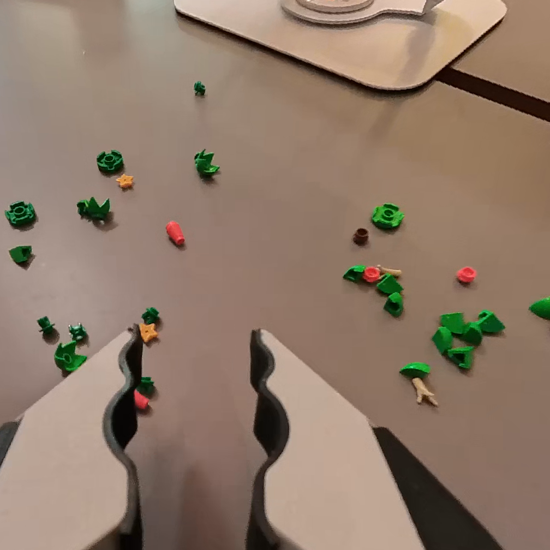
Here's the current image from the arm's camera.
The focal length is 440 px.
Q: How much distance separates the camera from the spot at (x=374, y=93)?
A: 13.5 inches
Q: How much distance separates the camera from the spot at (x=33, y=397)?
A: 6.6 inches
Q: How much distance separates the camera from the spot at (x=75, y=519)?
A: 2.4 inches
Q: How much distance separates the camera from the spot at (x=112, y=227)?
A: 9.5 inches
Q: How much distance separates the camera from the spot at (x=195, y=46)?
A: 14.7 inches
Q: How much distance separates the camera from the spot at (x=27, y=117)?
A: 11.9 inches
